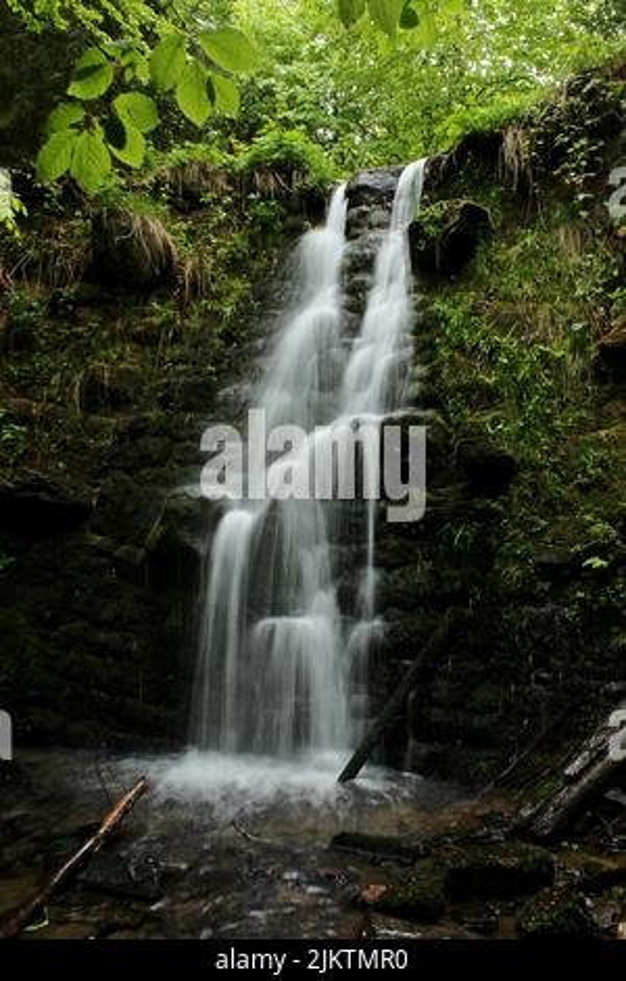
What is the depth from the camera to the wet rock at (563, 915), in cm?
256.6
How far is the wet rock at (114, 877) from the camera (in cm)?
319.3
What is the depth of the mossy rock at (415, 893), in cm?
281.4
